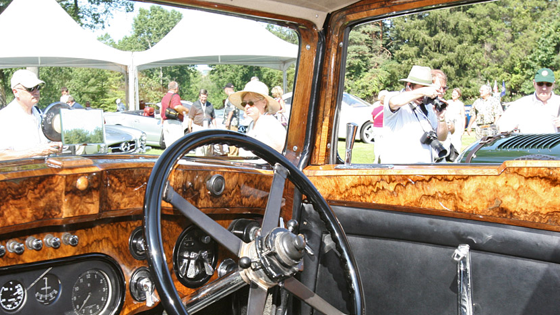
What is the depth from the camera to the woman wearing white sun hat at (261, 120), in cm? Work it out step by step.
Opposite edges: (246, 84), (281, 152)
Physical size across the view: about 27.0 cm
Size in pixels = sqrt((281 - 246)^2 + (152 - 84)^2) = 76 px
Focal length: about 620 px
Distance from the camera = focal length * physical size / size in pixels = 620 * 27.0 / 76 = 220.3 cm
